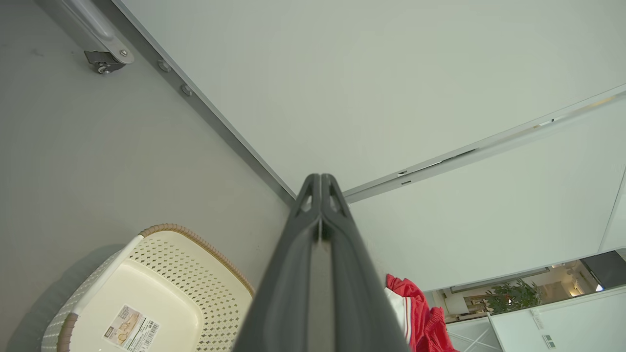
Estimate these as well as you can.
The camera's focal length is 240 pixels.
camera to pixel 95,20 distance pls
Use a full sentence.
The distance between the camera and pixel 95,20 comes out to 46.4 centimeters.
Please tell me the depth of pixel 545,153 as seen from the camera. Tell me briefly.
The range from the camera to pixel 545,153 is 77.0 centimeters.
What distance separates pixel 545,180 from the camera? Use a full sentence.
Seen from the camera, pixel 545,180 lies at a depth of 84.5 centimeters.
If I drew a straight line from pixel 95,20 to pixel 545,180, how long would it be? Tell me briefly.
The 3D distance between pixel 95,20 and pixel 545,180 comes to 139.9 centimeters.
From the camera, how far is pixel 143,222? Tell me briefly.
From the lens, pixel 143,222 is about 49.7 centimeters away.
